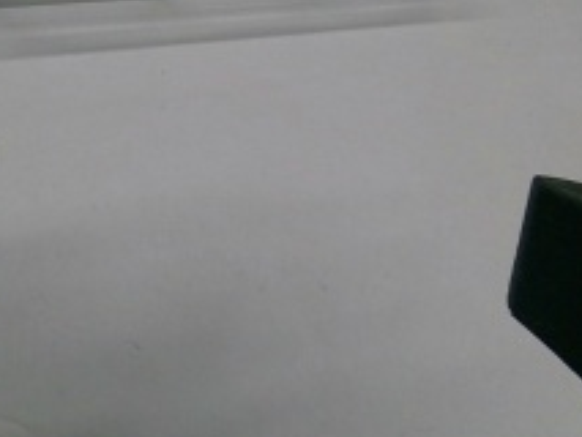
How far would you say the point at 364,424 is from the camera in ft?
0.479

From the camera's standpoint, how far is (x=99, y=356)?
0.132m

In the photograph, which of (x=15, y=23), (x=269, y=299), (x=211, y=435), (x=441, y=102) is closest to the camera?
(x=211, y=435)

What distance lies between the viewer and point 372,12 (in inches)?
9.18

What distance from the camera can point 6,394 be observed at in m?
0.121

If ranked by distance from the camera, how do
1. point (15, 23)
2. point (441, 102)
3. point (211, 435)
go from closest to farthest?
point (211, 435), point (15, 23), point (441, 102)

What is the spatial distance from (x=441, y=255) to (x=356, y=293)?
0.032 meters

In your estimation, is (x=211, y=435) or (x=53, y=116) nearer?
(x=211, y=435)

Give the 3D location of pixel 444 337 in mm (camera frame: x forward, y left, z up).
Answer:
(166, -39, -31)

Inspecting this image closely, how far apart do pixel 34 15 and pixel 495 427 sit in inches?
7.00

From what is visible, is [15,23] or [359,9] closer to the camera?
[15,23]

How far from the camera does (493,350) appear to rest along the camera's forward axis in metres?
0.169

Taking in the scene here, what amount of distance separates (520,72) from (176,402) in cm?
18.4

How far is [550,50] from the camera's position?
255 mm

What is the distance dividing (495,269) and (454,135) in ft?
0.164

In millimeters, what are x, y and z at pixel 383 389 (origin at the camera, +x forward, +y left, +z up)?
(153, -22, -42)

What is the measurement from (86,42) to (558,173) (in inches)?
6.44

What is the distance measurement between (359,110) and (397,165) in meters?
0.023

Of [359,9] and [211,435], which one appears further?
[359,9]

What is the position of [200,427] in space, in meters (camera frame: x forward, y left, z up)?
(0.132, 0.020, -0.047)

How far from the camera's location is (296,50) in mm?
209

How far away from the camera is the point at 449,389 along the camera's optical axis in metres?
0.159

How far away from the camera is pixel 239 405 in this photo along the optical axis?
138mm
